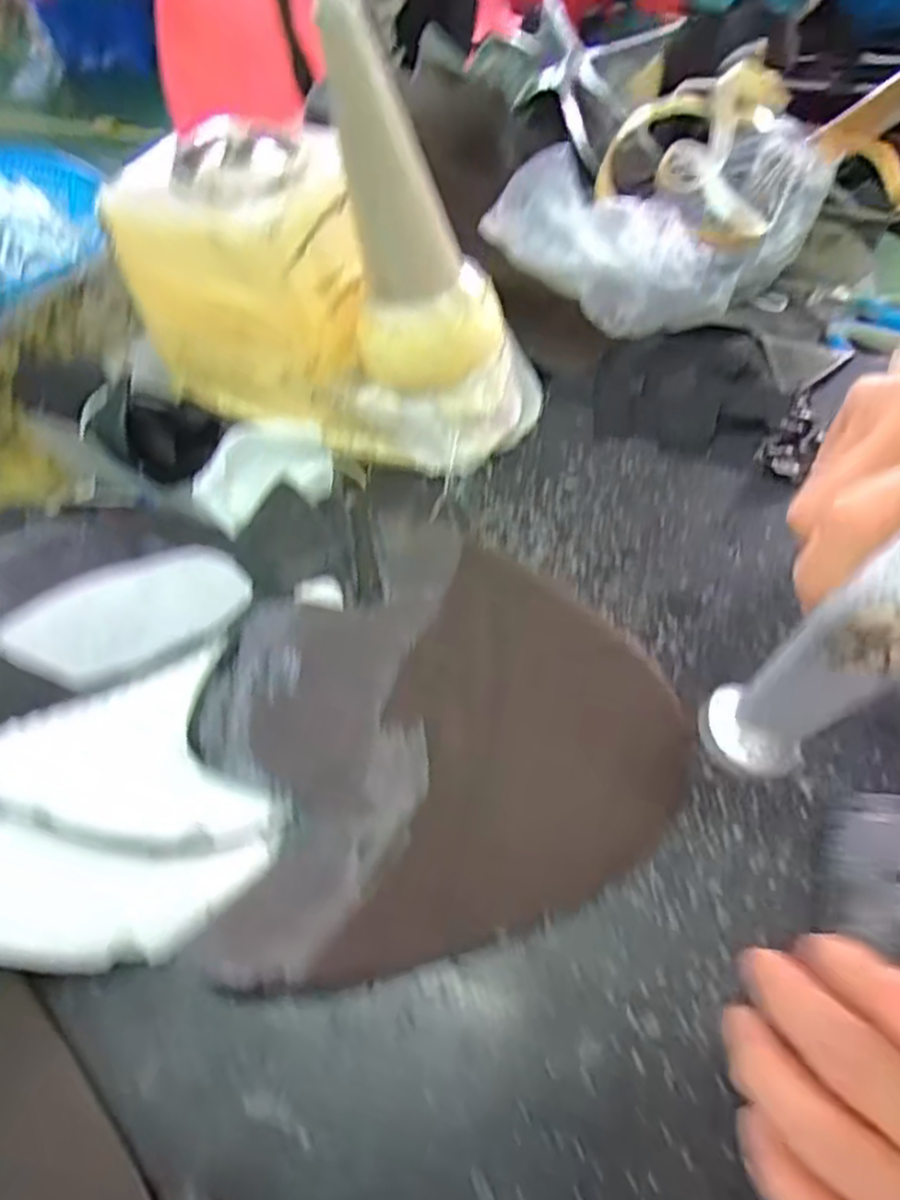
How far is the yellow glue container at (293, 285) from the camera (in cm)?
36.1
